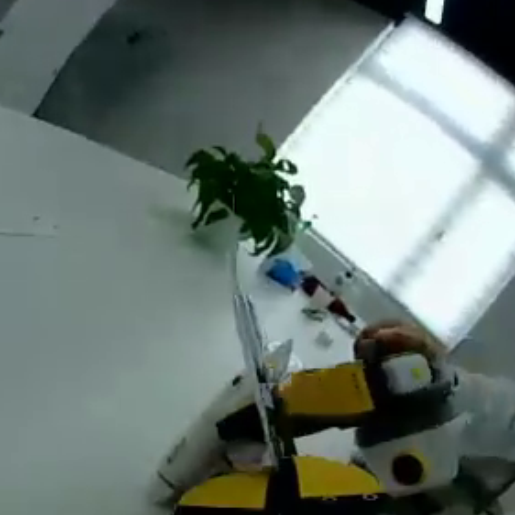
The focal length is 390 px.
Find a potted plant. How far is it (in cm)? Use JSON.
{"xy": [255, 189], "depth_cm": 104.0}
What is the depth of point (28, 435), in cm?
25.2
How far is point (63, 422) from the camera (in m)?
0.292
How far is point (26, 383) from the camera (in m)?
0.292
